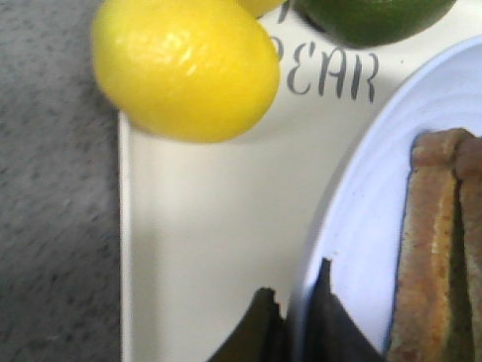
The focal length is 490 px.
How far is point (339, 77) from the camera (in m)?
0.274
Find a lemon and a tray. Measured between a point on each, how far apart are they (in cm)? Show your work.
Lemon: pixel (188, 66), depth ≈ 17.5 cm
Tray: pixel (217, 215), depth ≈ 22.5 cm
Offset in the image plane ≈ 5.3 cm
Depth offset = 22.5 − 17.5 = 5.0 cm
Distance = √(offset in the image plane² + depth offset²) = √(5.3² + 5.0²) = 7.3 cm
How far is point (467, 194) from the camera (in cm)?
17.2
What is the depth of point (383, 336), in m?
0.171
